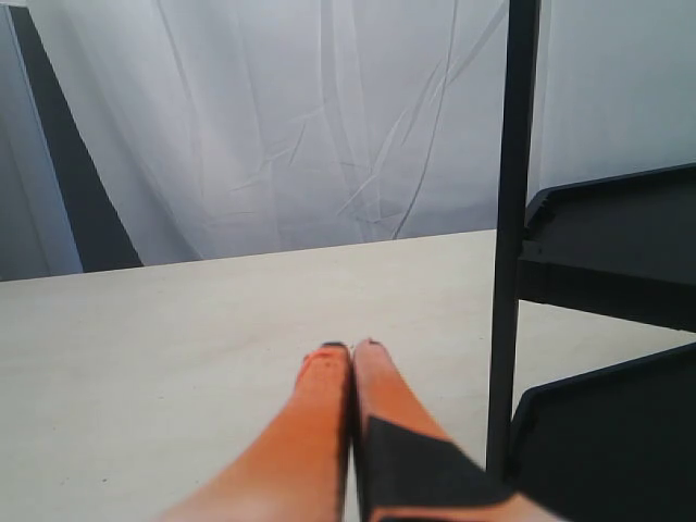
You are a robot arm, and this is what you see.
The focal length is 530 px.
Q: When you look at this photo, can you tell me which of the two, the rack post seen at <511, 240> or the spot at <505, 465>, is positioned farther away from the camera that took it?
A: the spot at <505, 465>
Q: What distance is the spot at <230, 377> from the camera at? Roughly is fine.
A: 480 millimeters
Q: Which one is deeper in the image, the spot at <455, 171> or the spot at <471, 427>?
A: the spot at <455, 171>
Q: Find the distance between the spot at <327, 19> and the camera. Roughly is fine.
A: 653 millimeters
